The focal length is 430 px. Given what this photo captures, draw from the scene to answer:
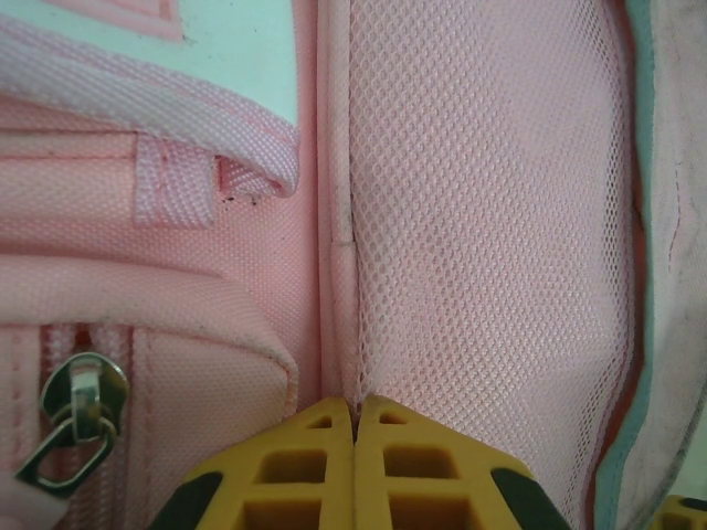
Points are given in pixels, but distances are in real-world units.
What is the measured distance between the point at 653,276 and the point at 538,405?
0.065 m

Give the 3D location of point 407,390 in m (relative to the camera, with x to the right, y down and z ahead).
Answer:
(0.013, 0.028, 0.096)

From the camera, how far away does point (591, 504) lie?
0.469 ft

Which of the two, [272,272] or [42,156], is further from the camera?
[272,272]

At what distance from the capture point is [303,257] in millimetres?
97

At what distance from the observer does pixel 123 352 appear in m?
0.069

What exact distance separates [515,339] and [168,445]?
0.082m

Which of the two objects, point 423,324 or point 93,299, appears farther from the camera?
point 423,324

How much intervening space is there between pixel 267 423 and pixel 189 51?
66mm

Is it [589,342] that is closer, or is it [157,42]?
[157,42]

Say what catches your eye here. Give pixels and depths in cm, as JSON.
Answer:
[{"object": "backpack", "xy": [486, 199], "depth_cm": 10.3}]

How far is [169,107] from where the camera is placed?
0.220 feet

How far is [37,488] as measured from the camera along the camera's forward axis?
6.2 centimetres

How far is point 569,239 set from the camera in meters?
0.121

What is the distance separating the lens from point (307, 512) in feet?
0.196

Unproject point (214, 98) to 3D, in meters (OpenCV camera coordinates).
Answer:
(-0.022, -0.028, 0.071)

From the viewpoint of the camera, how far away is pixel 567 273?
120mm

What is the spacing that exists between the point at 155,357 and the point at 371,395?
1.73 inches
